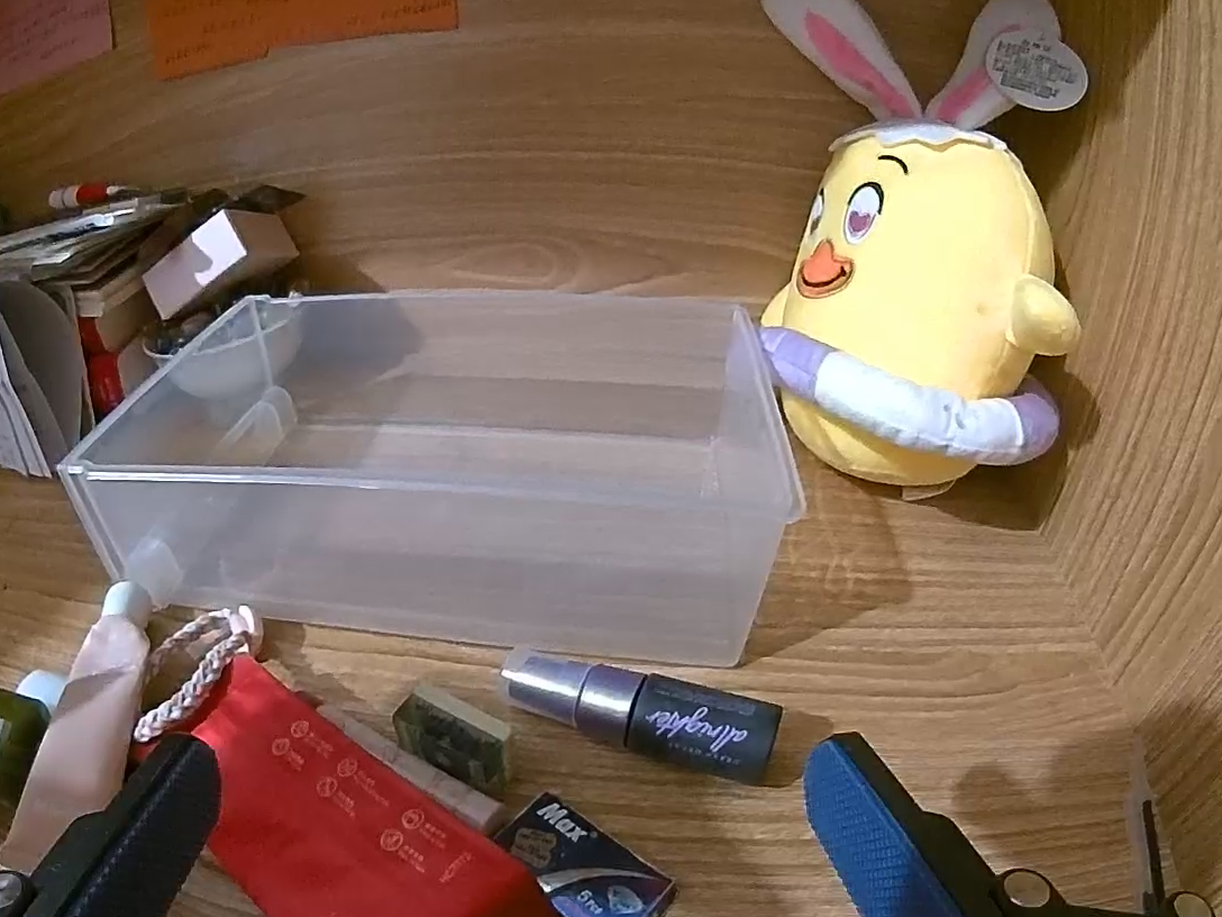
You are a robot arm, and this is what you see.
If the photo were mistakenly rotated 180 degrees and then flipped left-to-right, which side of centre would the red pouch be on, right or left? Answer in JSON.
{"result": "left"}
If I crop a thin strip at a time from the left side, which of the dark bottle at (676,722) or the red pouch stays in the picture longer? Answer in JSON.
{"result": "the dark bottle"}
